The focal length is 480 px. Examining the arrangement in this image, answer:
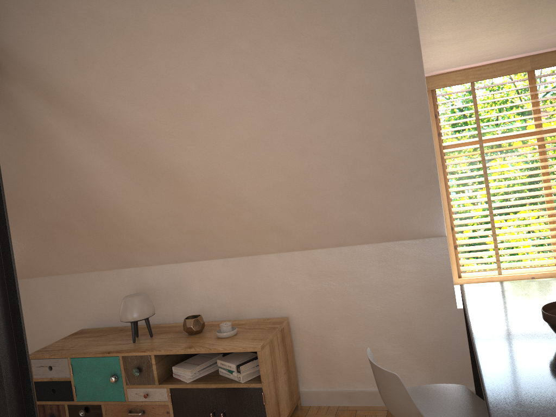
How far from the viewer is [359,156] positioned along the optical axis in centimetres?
249

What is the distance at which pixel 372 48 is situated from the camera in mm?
1960

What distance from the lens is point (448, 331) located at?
3053mm

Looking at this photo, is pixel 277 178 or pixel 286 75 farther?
pixel 277 178

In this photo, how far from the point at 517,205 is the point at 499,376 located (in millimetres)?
2427

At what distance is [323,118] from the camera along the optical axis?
230cm

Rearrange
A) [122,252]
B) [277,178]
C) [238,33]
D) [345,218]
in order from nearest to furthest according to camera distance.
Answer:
[238,33]
[277,178]
[345,218]
[122,252]

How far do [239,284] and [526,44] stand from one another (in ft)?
8.11

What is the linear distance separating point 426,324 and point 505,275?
0.84 metres

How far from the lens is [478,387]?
2440 mm

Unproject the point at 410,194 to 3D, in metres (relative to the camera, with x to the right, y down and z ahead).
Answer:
(0.75, 0.04, 2.72)

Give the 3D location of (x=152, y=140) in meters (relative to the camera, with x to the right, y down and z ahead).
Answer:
(-0.66, -0.25, 2.53)

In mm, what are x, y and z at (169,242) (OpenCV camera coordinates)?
(-761, 382, 3380)

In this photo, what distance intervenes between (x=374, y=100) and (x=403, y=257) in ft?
4.31

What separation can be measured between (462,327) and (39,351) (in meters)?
2.89

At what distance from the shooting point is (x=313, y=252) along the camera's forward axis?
330cm

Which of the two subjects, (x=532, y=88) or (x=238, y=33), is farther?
(x=532, y=88)

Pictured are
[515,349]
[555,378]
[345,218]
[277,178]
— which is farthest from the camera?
[345,218]

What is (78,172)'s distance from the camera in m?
2.81

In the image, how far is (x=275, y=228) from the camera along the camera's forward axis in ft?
10.2

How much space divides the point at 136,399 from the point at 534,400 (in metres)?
2.57

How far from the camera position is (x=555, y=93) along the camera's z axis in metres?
3.39

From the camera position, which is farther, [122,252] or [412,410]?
[122,252]
